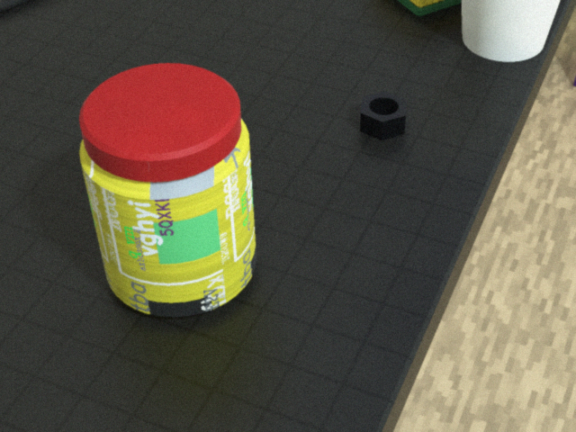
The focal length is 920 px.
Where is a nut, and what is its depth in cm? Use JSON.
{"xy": [382, 115], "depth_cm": 52.0}
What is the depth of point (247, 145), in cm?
39.9
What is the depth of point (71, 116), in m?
0.548
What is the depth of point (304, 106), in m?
0.551
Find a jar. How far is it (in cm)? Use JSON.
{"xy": [169, 187], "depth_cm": 37.5}
